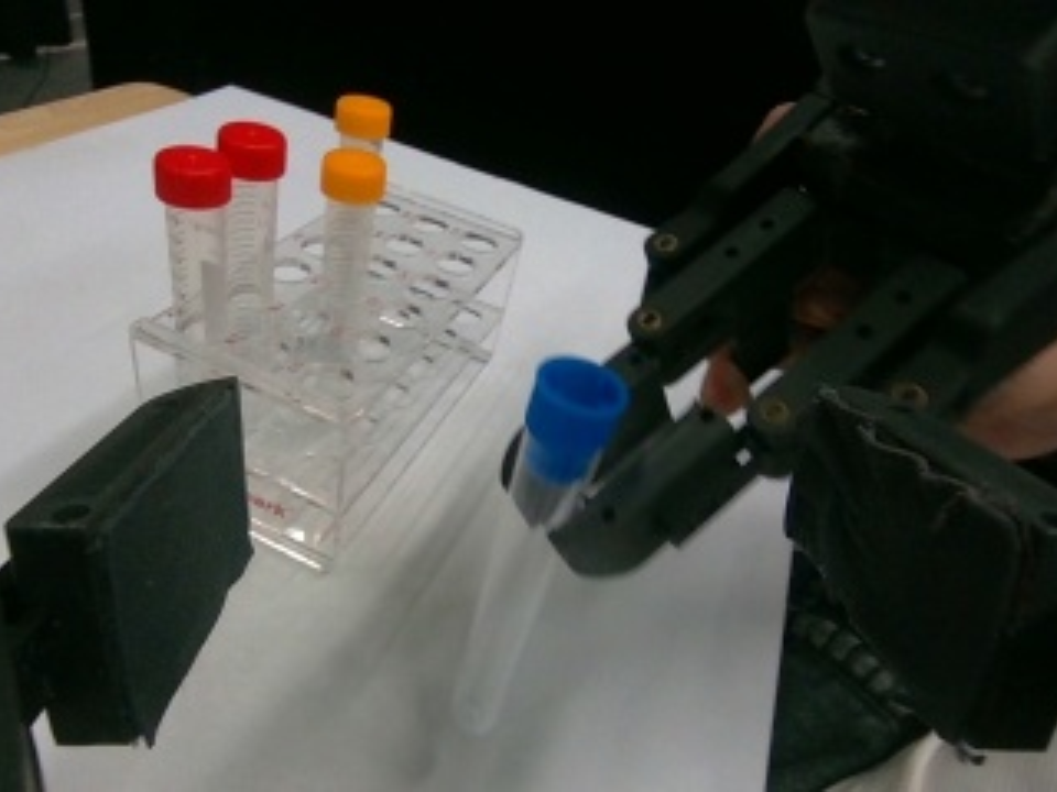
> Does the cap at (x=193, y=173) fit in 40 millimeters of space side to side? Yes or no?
Yes.
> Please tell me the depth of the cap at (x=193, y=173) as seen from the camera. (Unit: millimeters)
About 195 millimeters.
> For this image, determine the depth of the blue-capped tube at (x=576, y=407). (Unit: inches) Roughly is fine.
About 5 inches.
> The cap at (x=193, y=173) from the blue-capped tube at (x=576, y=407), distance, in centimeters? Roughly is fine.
About 13 centimeters.
